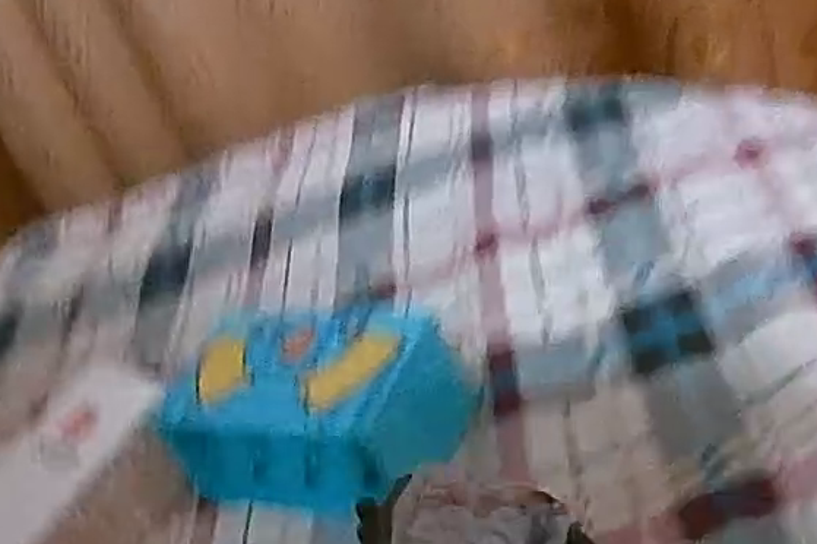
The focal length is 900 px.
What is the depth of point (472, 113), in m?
0.317
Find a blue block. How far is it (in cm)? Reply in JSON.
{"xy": [293, 408], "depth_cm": 19.0}
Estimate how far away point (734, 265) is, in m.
0.215
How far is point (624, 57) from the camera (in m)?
0.423
